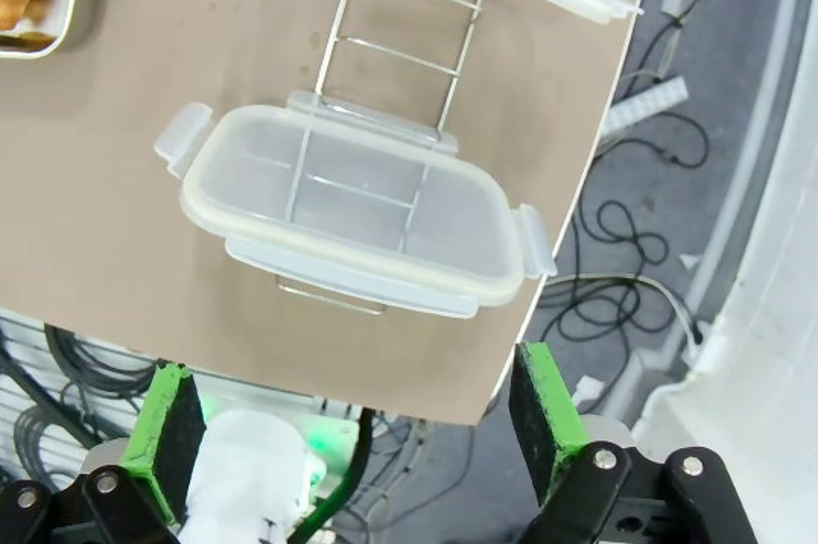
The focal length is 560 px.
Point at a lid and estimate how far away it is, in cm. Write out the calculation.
Pixel: (356, 211)
Edges: (158, 151), (553, 263)
Size in the image = sqrt((553 - 158)^2 + (263 - 151)^2) = 411 px
Actual size: about 22.7 cm
Distance from the camera = focal length * actual size / size in the image = 560 * 22.7 / 411 = 30.9 cm
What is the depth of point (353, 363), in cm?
45.6
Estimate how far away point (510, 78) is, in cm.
38.0
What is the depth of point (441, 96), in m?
0.384
